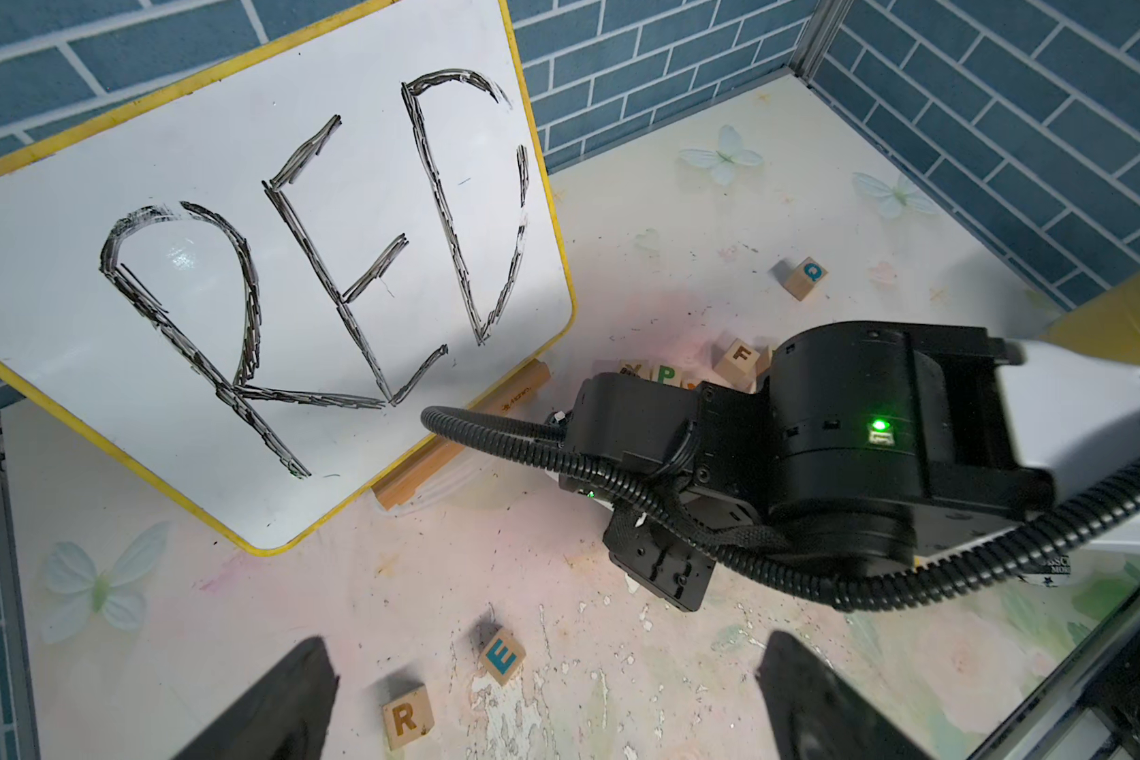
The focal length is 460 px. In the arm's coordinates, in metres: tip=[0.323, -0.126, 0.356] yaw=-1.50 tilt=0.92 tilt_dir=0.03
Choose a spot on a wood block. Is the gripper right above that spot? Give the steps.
Wood block: at (407, 716)
Spot straight below the gripper: (528, 624)
Gap right in the image ≈ -0.094 m
Gap up in the image ≈ -0.058 m
Image right, in the arm's axes = (cos(yaw), sin(yaw)) = (cos(-1.50), sin(-1.50)) = (0.071, -0.997)
Image up, in the arm's axes = (-sin(yaw), cos(yaw)) = (0.997, 0.071)
Move = gap right × image right + gap up × image up = -0.094 × (0.071, -0.997) + (-0.058) × (0.997, 0.071) = (-0.065, 0.090) m
New position = tip + move = (0.323, -0.126) + (-0.065, 0.090) = (0.258, -0.036) m
Distance to move = √((-0.065)² + 0.090²) = 0.111 m
Lined up (within 0.02 m)? 0.111 ≥ 0.02, so no
